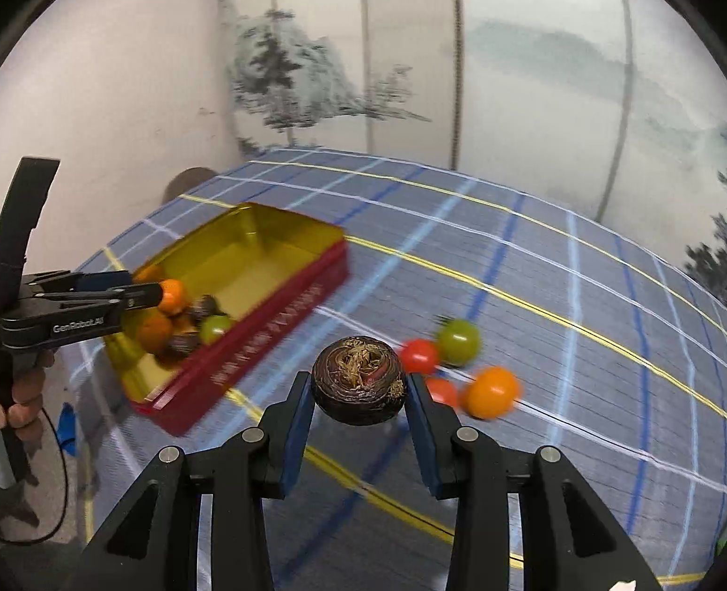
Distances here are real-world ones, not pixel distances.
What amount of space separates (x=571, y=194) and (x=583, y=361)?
709 millimetres

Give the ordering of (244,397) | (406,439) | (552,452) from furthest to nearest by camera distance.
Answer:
(244,397) > (406,439) > (552,452)

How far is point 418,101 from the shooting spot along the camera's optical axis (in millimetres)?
816

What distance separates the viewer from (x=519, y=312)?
0.250 m

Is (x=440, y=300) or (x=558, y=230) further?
(x=558, y=230)

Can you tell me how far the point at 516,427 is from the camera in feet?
0.554

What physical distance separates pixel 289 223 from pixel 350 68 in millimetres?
1091

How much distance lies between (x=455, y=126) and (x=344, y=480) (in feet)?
3.019

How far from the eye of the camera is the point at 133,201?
1.192 meters

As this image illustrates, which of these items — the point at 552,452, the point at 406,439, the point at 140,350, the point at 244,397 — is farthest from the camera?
the point at 140,350

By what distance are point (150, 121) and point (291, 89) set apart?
33.43 inches

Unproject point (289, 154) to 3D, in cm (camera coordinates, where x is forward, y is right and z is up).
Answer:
(68.3, -19.6, 37.6)

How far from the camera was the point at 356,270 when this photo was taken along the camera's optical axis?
302mm

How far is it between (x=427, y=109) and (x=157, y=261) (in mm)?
913

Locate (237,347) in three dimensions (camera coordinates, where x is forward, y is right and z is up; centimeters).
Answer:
(19.1, -9.1, -3.7)

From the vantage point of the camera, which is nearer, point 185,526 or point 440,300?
point 185,526

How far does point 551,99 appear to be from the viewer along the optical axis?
1.703 ft

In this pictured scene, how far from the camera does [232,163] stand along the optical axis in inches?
64.93

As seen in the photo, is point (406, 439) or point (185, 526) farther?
point (406, 439)

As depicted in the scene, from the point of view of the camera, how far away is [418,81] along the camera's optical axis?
2.503 feet

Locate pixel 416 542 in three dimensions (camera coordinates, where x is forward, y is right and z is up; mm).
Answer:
(119, 32, -143)

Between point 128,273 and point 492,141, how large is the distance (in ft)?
2.959

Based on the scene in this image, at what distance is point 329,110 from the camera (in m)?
1.139
